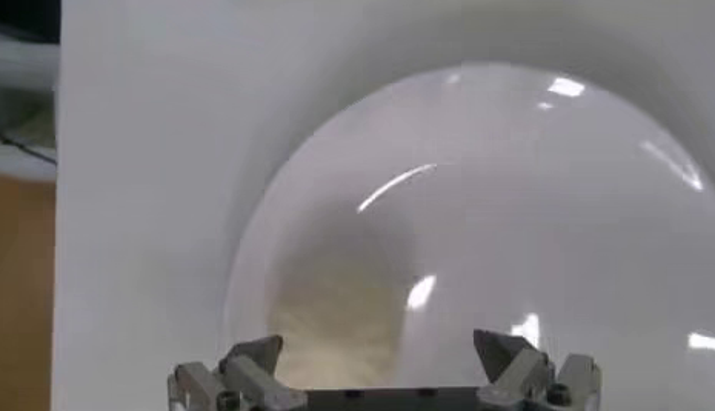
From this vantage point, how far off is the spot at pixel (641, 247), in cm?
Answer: 31.2 cm.
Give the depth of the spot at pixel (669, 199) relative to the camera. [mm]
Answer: 303 mm.
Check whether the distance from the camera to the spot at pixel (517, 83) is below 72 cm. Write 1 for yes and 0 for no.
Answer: 1
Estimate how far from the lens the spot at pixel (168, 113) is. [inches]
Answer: 13.0 in.
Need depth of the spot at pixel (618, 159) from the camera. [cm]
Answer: 30.6 cm.
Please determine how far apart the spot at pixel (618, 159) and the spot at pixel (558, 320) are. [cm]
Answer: 10.7 cm.
